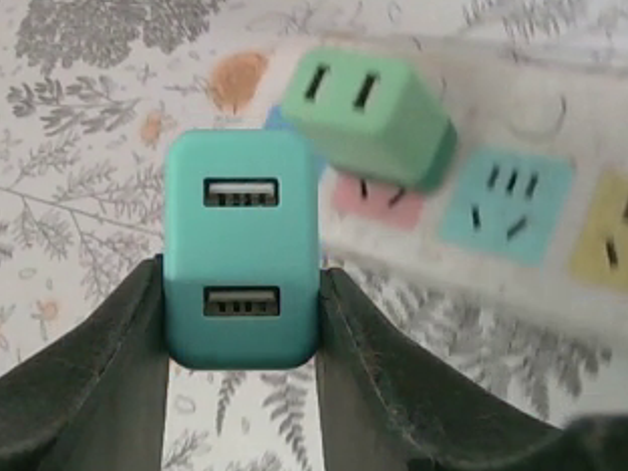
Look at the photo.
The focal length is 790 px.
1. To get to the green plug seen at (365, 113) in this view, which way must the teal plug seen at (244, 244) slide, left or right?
right
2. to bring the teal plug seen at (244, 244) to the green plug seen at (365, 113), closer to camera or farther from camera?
farther
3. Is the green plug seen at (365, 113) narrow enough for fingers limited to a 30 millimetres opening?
No.
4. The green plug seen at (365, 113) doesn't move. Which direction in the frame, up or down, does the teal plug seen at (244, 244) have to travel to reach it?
up
